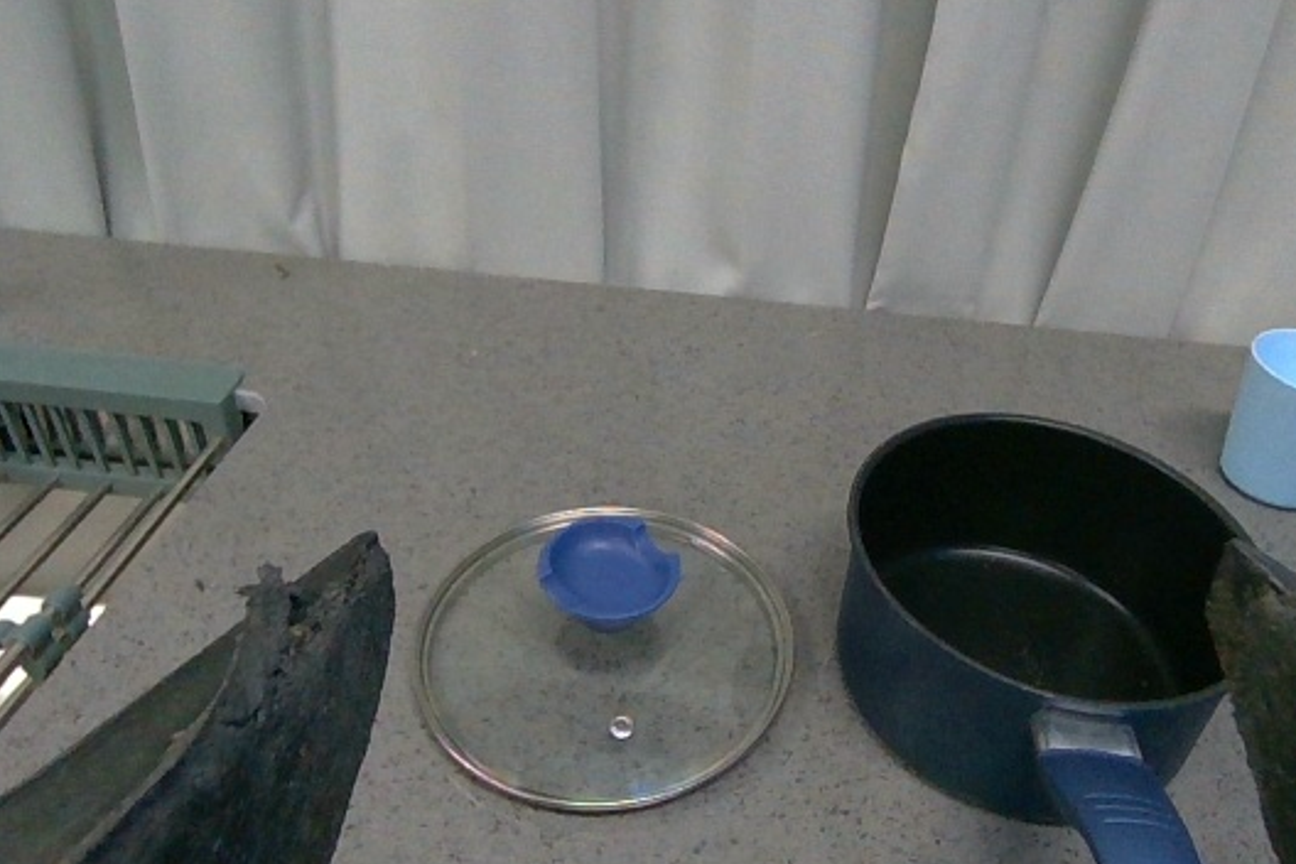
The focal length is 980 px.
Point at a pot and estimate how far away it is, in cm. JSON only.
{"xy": [1024, 639], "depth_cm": 45.9}
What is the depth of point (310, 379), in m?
0.619
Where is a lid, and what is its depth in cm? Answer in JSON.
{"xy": [575, 705], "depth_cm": 41.7}
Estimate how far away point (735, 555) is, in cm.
49.4
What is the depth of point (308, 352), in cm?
64.2
